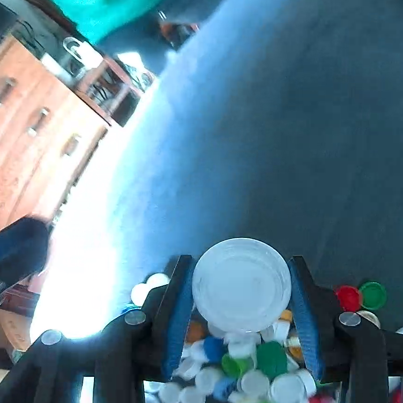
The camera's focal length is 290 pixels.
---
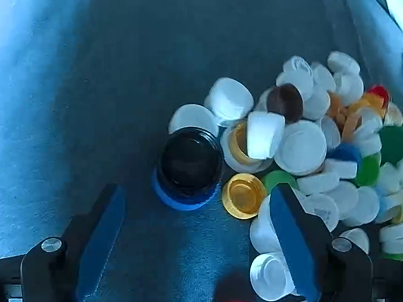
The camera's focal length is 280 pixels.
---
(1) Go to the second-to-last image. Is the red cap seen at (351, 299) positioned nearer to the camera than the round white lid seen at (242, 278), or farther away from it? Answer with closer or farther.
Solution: farther
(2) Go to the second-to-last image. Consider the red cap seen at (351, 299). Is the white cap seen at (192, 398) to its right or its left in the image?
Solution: left
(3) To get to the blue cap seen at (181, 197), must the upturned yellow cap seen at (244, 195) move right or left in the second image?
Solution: left
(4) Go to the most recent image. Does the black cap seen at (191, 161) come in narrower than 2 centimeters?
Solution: No
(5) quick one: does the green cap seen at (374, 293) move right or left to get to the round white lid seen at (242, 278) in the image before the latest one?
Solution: left
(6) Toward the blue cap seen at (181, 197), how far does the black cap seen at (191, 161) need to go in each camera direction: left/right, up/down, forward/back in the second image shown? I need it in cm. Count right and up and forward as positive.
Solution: (-0.6, -1.9, -0.9)
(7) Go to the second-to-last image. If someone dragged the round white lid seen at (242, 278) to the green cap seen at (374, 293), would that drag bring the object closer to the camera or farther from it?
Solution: farther
